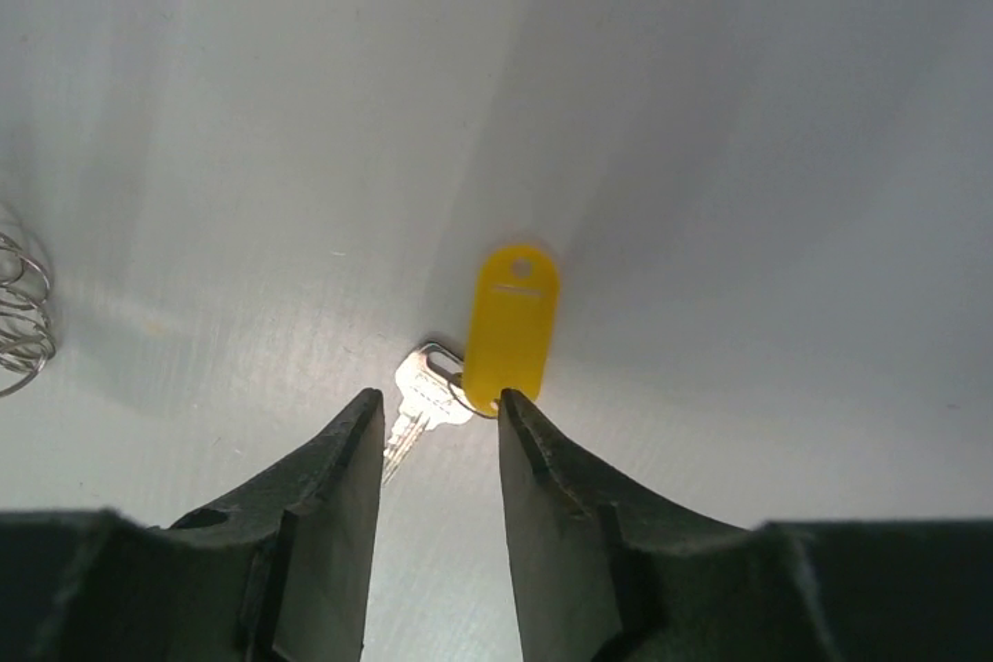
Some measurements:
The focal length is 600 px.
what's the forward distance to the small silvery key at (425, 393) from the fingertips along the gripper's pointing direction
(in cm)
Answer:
1.5
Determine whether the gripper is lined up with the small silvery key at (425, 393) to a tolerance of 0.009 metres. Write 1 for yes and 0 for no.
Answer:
0
